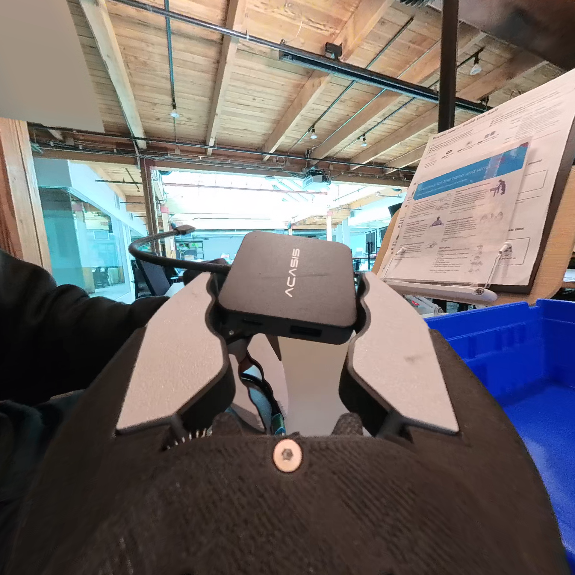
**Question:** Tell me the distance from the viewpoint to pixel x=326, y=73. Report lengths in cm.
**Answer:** 307.9 cm

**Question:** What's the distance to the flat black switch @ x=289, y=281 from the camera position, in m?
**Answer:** 0.117 m

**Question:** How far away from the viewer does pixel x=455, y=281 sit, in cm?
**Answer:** 42.6 cm

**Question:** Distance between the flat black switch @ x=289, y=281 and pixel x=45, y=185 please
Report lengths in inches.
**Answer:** 237.7 in

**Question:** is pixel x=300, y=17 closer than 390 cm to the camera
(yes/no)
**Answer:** yes

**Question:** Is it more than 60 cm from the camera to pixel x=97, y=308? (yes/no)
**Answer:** no

